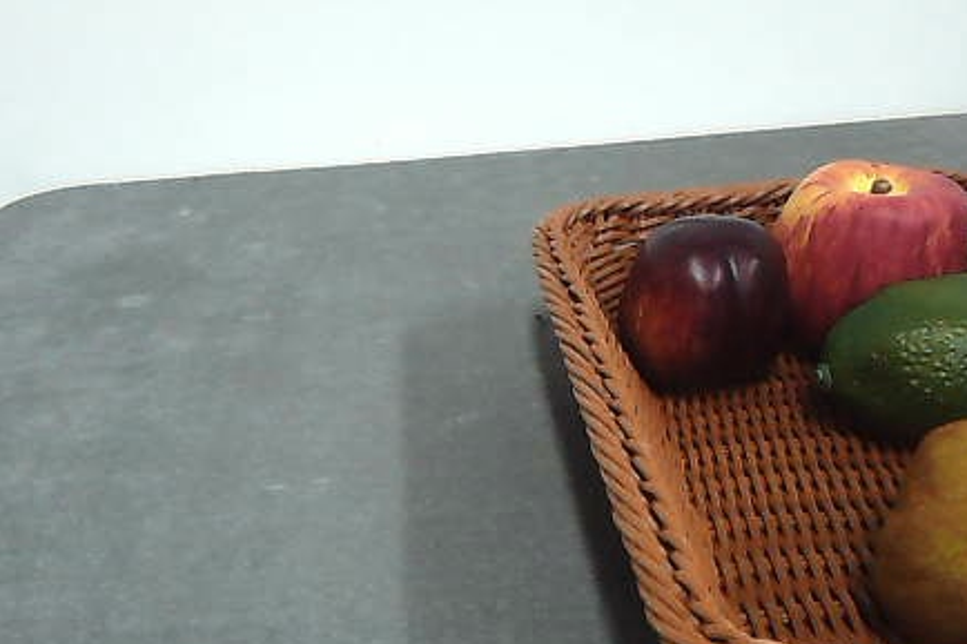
Prompt: What's the dark plum's width?
A) 30 millimeters B) 121 millimeters C) 60 millimeters
Response: C

Prompt: what is distance between the red apple located at (874, 237) and the green avocado located at (950, 350)
A) 19 millimeters B) 34 millimeters C) 59 millimeters
Response: C

Prompt: What distance separates the red apple from the camera?
A) 357 millimeters B) 252 millimeters C) 127 millimeters D) 179 millimeters
Response: A

